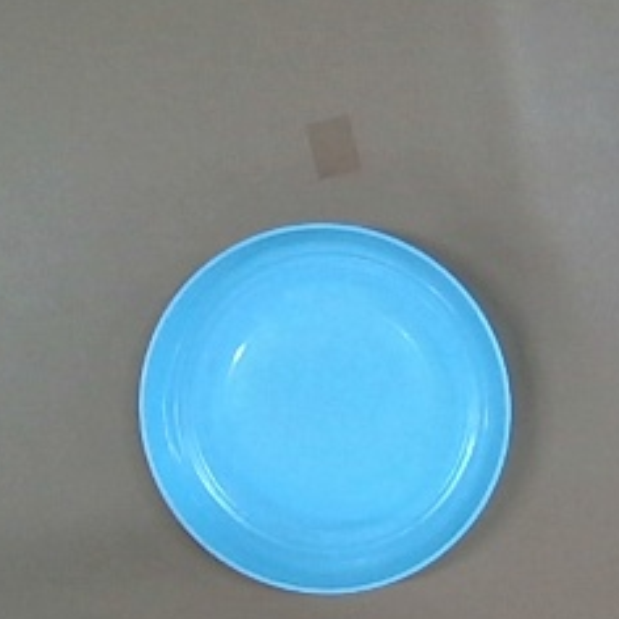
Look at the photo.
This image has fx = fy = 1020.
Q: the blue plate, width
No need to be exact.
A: About 0.20 metres.
